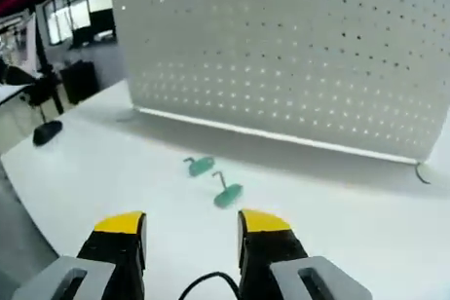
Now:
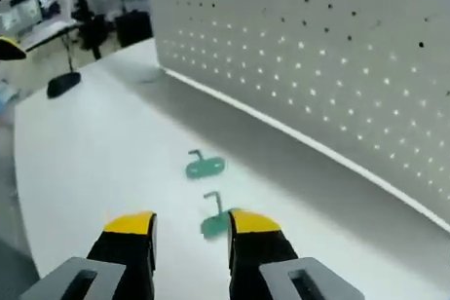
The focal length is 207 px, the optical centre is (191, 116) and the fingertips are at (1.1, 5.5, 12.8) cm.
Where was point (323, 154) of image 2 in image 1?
[302, 144]
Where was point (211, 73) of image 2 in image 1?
[182, 103]
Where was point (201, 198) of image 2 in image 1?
[206, 182]
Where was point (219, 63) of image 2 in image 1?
[188, 94]
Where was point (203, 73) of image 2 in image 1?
[175, 105]
